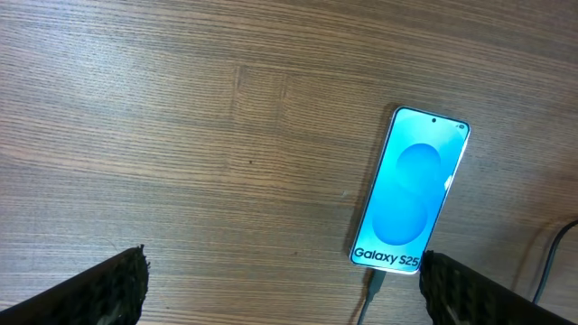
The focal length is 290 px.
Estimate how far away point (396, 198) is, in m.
0.254
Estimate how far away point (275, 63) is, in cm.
22.6
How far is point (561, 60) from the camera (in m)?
0.250
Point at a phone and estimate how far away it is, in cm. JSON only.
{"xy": [426, 140], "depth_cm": 24.4}
